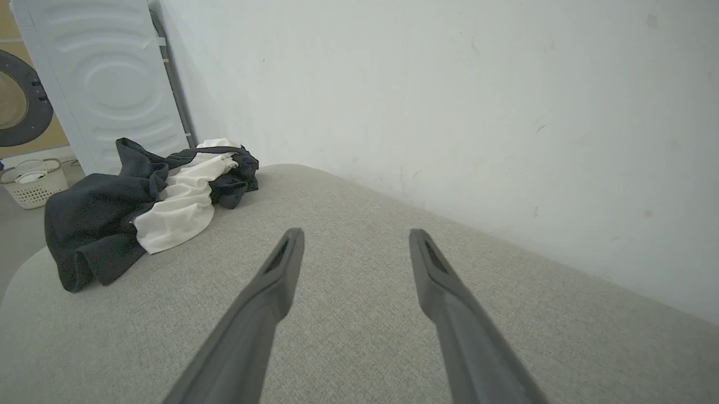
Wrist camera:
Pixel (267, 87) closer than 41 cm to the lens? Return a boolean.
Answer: False
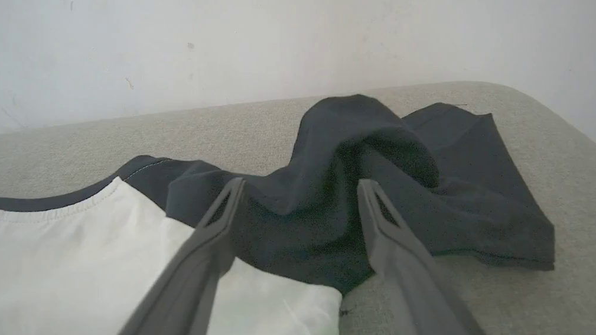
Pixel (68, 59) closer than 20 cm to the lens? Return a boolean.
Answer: False
